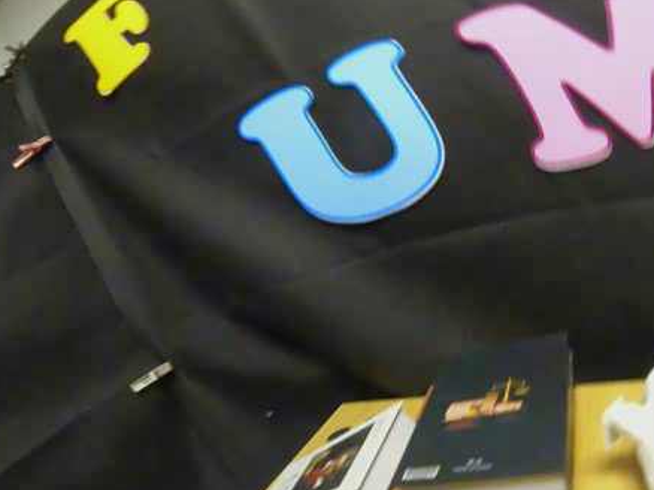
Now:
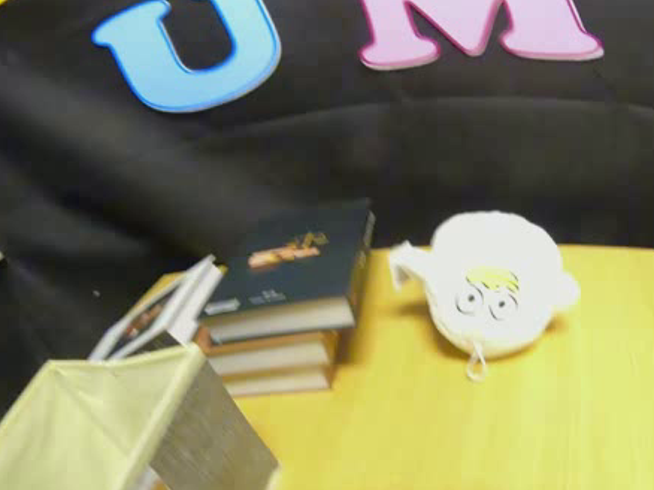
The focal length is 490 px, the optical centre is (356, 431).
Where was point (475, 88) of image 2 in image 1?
[651, 186]
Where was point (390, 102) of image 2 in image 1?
[569, 208]
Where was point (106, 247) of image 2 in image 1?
[282, 368]
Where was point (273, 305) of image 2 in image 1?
[480, 476]
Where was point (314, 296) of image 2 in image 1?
[526, 470]
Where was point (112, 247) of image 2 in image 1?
[288, 369]
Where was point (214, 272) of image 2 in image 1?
[405, 422]
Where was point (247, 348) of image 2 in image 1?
out of view
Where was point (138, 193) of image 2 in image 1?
[313, 313]
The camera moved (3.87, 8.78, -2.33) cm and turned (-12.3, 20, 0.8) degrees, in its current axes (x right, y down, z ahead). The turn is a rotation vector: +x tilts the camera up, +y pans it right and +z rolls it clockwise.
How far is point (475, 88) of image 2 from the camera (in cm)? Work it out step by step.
Same point in image 1: (651, 186)
Lens distortion: too large to triangulate
Depth by eye ~ 52.1 cm
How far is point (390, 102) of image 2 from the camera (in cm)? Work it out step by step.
Same point in image 1: (569, 208)
Lens distortion: too large to triangulate
Depth by eye ~ 56.8 cm
